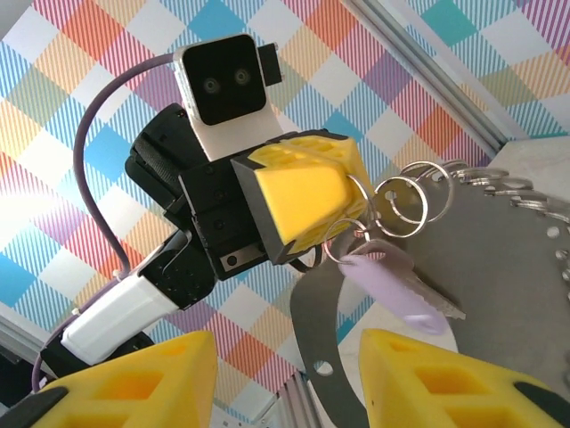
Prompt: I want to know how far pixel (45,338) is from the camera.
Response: 759 millimetres

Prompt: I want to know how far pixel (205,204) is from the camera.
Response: 193 millimetres

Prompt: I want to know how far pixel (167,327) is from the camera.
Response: 792 millimetres

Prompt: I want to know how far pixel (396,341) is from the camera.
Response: 81 millimetres

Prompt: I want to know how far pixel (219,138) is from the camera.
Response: 201 millimetres

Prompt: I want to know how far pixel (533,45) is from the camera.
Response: 568 millimetres

